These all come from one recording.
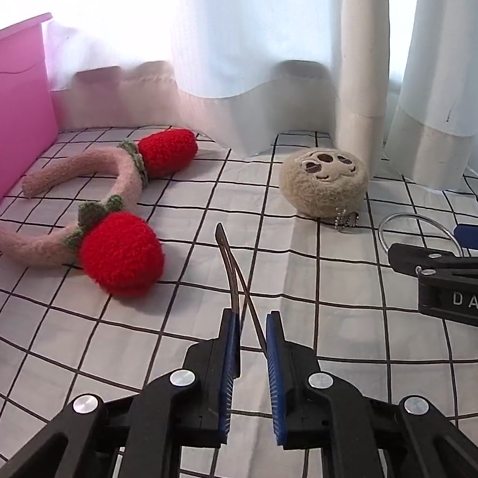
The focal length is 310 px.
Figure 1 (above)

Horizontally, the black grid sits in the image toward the left.
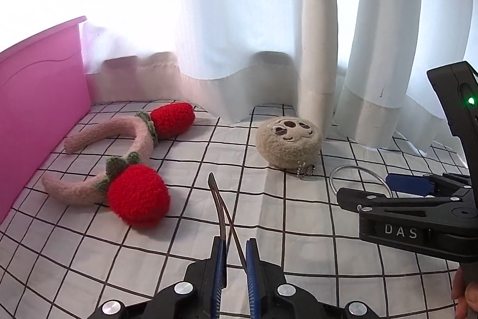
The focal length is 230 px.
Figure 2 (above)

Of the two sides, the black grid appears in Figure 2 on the left.
